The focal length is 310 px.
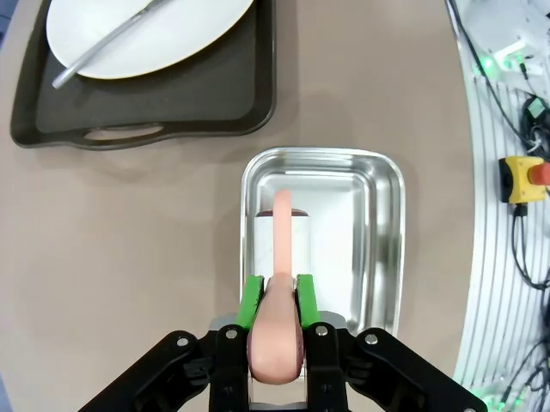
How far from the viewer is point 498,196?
1.471ft

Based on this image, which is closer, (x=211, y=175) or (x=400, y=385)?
(x=400, y=385)

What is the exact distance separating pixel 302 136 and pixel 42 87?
0.292 meters

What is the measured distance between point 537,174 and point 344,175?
367 millimetres

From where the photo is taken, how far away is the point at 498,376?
0.449 meters

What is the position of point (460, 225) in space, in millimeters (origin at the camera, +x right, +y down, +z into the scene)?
(197, 15, 291)

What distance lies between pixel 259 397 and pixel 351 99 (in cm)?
31.1

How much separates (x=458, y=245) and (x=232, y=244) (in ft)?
0.763

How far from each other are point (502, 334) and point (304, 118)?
1.788ft

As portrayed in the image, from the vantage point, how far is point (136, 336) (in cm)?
27.0

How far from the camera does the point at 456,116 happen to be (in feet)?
0.953

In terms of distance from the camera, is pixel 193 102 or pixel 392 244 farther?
pixel 193 102

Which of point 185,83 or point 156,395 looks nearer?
point 156,395

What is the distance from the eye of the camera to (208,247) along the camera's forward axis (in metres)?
0.275

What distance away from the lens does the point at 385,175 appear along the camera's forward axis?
9.61 inches

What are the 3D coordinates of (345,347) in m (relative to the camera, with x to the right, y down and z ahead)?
(0.026, 0.049, 0.104)

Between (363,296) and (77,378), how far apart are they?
32.2 cm

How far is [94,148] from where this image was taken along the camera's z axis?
23.6cm

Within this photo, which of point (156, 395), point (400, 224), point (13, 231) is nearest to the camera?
point (156, 395)

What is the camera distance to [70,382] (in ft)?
0.866

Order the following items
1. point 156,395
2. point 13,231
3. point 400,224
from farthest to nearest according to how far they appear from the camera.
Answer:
point 13,231, point 400,224, point 156,395

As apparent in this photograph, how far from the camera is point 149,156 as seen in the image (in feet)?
0.890

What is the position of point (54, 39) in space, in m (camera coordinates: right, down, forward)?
(-0.236, -0.186, 0.240)
